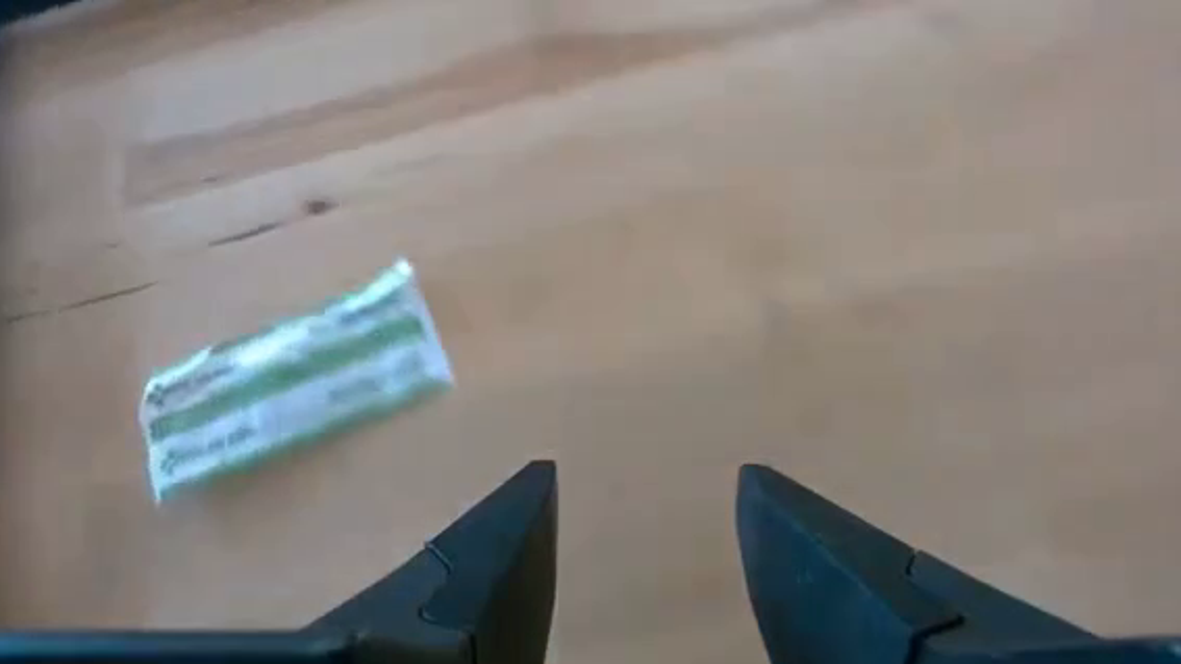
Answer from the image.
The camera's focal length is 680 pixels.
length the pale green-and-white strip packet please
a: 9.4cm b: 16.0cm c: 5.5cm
a: 9.4cm
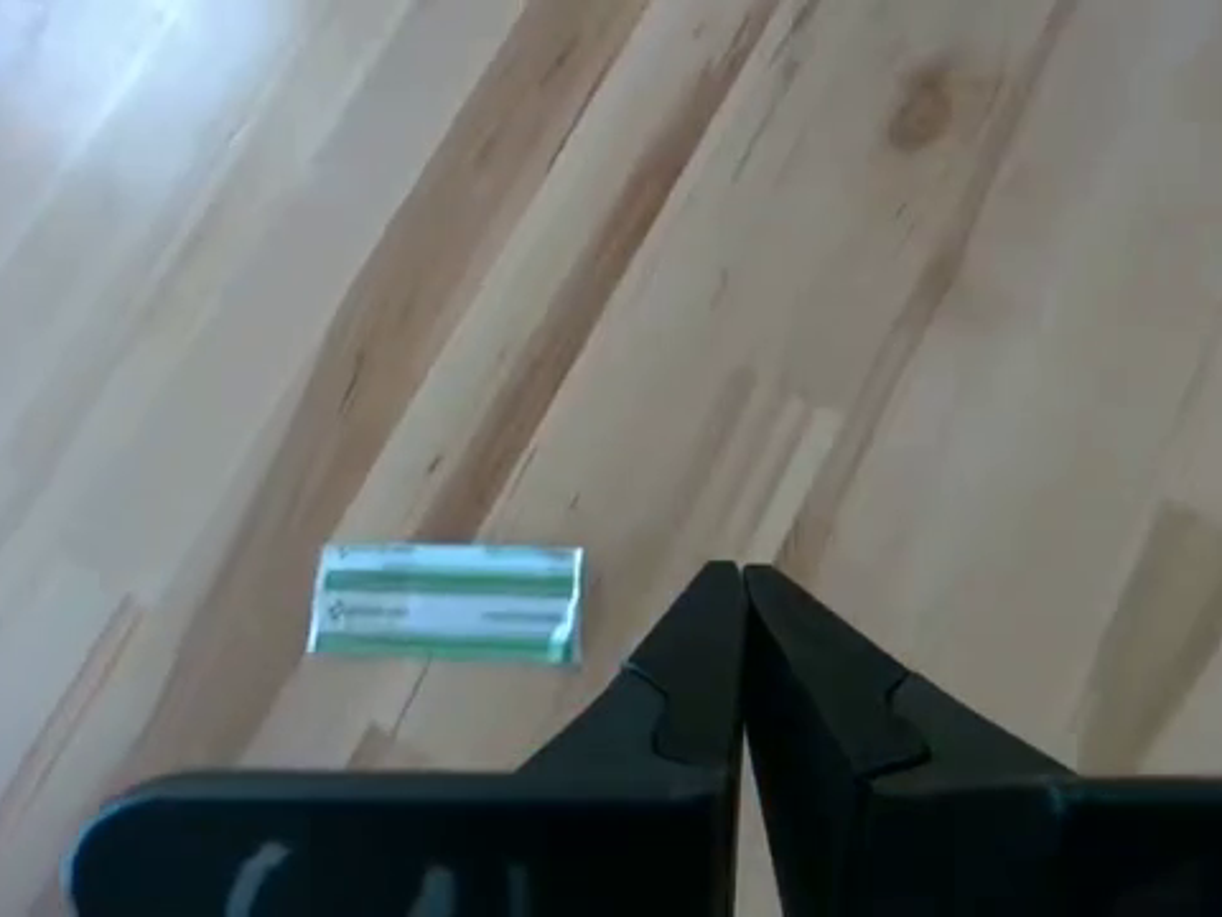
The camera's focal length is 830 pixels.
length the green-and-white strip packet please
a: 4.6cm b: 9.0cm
b: 9.0cm
